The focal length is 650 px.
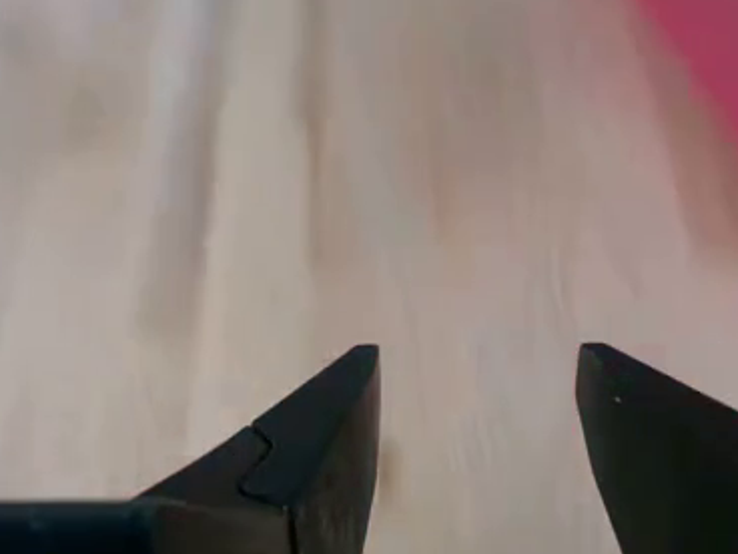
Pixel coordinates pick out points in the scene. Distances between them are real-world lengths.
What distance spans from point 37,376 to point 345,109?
0.550 ft

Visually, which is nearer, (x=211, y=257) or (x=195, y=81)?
(x=211, y=257)

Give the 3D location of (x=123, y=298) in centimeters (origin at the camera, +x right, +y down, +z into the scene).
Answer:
(-10.0, 0.8, 27.3)

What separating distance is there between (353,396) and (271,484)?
0.075 ft

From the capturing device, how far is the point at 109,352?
0.264 meters

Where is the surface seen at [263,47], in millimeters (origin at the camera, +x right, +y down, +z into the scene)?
(-51, -112, 318)

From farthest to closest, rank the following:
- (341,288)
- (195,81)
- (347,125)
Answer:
(195,81) > (347,125) > (341,288)

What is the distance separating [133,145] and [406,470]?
0.197 meters

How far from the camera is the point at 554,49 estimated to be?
0.911 feet

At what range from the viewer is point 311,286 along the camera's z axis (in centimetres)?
25.6

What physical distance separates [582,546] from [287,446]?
0.159m

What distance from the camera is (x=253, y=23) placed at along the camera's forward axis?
12.86 inches

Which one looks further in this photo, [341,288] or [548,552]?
[341,288]

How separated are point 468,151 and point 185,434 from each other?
0.507ft

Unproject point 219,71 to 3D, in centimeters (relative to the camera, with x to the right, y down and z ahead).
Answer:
(-7.2, -10.0, 31.7)

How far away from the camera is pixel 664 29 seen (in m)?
0.267

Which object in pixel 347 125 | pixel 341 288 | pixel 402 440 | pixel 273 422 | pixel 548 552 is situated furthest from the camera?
pixel 347 125

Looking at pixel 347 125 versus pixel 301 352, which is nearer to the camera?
pixel 301 352

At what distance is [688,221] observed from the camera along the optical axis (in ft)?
0.757

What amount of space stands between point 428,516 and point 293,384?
67 millimetres

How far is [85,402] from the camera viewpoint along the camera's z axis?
257mm

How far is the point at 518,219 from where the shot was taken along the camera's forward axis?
0.247 m

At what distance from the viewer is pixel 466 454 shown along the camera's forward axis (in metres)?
0.215
